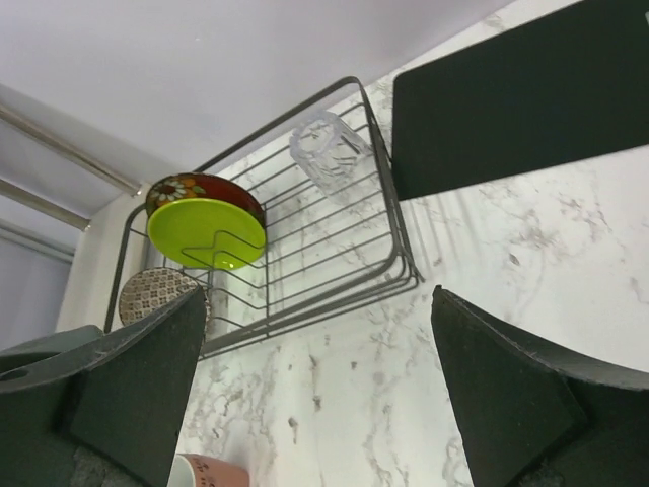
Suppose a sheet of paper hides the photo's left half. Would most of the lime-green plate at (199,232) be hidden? yes
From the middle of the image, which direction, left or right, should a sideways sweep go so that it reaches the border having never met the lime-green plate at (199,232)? right
